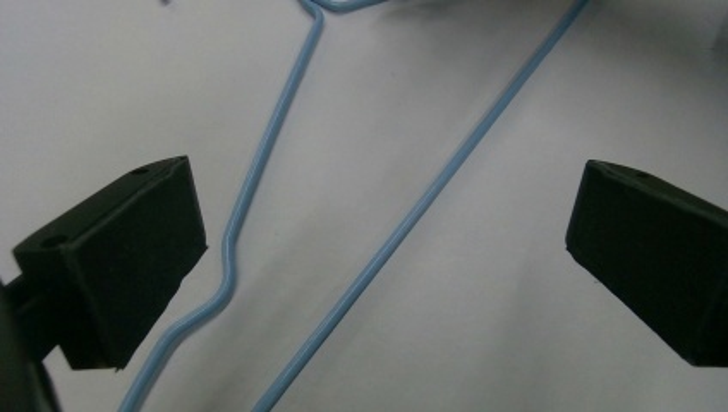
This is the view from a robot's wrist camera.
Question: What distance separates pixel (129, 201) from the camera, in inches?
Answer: about 2.6 in

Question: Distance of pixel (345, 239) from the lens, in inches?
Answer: about 5.7 in

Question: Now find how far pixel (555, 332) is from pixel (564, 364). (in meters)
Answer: about 0.012 m

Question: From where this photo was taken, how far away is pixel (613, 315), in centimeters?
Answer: about 14.7 cm

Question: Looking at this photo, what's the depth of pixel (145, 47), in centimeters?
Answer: about 17.2 cm

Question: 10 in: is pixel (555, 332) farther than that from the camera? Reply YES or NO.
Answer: NO

